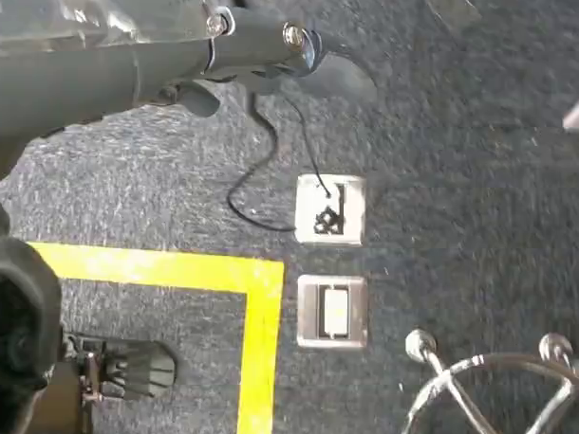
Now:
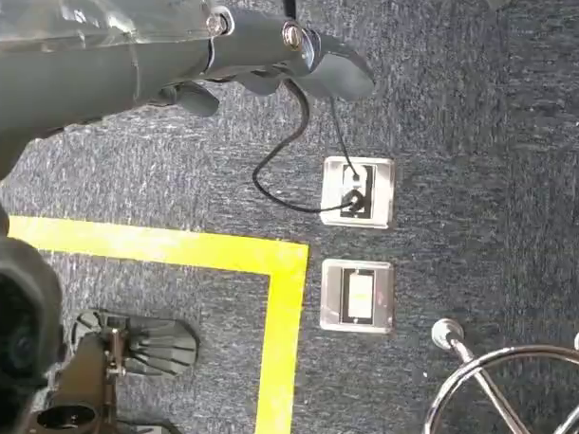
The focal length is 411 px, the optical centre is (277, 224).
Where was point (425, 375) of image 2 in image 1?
[401, 387]
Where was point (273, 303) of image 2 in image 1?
[251, 321]
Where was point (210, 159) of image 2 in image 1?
[185, 180]
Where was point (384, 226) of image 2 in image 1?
[357, 241]
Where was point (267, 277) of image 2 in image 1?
[244, 295]
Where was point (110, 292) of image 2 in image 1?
[86, 315]
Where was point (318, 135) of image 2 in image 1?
[291, 154]
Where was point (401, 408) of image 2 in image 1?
[378, 421]
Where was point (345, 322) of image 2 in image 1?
[321, 338]
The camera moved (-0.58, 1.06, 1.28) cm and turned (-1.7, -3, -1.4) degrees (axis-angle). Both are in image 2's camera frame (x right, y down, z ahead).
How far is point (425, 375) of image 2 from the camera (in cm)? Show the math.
Same point in image 1: (401, 387)
Lens distortion: small
Corrected for the turn = (401, 387) rotated by (1.7, 3, 1.4) degrees = (419, 379)
Disparity in x = 419 − 425 = -6 px, too small to triangulate
Depth by eye ≈ 67.5 cm
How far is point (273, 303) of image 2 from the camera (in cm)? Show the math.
Same point in image 1: (251, 321)
Lens distortion: small
Corrected for the turn = (251, 321) rotated by (1.7, 3, 1.4) degrees = (270, 308)
Disparity in y = 308 − 303 = 5 px, too small to triangulate
Depth by eye ≈ 71.9 cm
